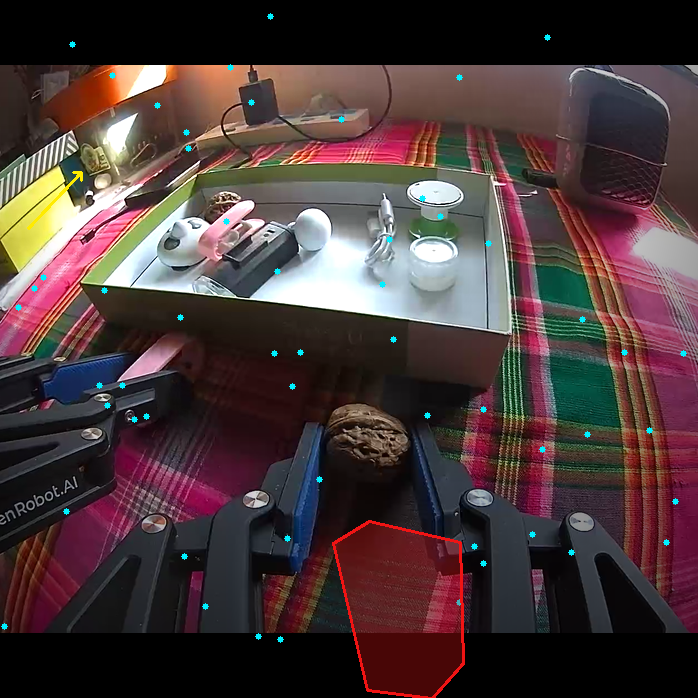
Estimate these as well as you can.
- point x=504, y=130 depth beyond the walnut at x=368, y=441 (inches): 11.6
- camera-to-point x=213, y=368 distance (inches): 6.4
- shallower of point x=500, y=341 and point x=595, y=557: point x=595, y=557
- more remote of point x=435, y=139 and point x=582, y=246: point x=435, y=139
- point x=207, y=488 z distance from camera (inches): 4.8
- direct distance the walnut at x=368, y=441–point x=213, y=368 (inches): 3.7
